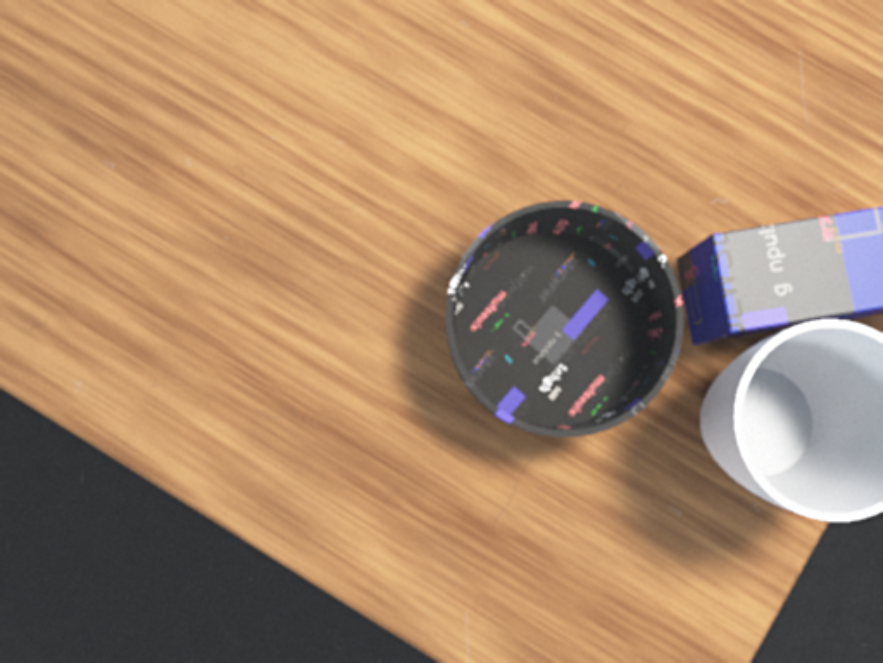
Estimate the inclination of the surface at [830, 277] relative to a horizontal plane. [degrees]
0

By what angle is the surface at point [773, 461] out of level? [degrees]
1

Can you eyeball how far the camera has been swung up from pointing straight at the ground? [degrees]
6

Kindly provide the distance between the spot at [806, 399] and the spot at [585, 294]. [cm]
11

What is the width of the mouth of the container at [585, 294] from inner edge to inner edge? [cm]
9

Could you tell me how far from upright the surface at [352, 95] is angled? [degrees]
90

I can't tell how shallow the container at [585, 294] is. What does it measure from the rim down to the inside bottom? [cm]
4

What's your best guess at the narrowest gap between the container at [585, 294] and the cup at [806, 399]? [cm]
2

